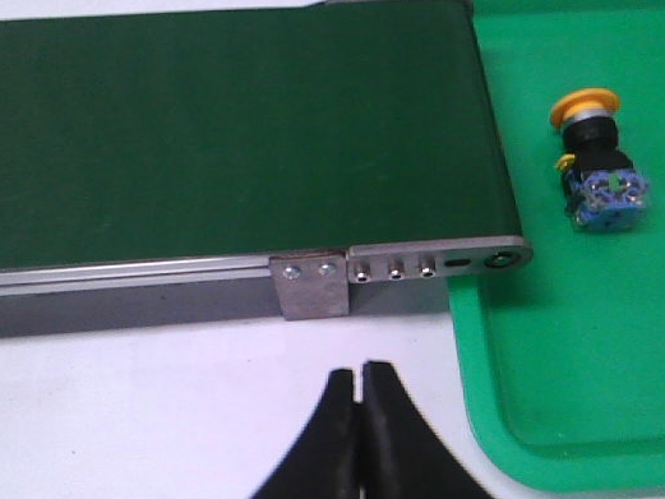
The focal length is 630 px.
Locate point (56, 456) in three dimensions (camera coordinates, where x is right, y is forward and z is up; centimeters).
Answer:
(-12.5, 29.5, -9.4)

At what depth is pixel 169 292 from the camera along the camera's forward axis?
12.89 inches

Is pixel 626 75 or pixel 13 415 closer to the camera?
pixel 13 415

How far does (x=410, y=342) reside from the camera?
1.036 feet

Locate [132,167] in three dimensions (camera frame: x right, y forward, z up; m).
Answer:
(-0.089, 0.284, 0.036)

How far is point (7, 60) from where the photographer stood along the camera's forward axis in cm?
31.2

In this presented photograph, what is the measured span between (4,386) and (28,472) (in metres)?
0.04

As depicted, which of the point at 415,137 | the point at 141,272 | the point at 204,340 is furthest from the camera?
the point at 204,340

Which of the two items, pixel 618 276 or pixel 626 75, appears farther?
pixel 626 75

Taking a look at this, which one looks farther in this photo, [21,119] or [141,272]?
[21,119]

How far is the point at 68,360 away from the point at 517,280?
0.23 m

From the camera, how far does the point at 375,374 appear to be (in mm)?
108

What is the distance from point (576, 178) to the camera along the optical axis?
331 millimetres

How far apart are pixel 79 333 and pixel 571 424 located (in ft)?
0.80

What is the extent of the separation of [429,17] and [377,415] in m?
0.28

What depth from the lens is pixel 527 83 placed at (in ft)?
1.28

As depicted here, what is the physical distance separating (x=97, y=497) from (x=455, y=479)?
256 millimetres

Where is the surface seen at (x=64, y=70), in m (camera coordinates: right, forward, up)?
(-0.129, 0.309, 0.086)

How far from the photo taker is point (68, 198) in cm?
27.7

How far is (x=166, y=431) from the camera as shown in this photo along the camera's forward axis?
0.30 metres

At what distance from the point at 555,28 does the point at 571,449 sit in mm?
272

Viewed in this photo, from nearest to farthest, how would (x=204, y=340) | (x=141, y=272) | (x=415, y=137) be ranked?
(x=141, y=272) → (x=415, y=137) → (x=204, y=340)

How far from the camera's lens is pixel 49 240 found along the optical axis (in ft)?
0.88
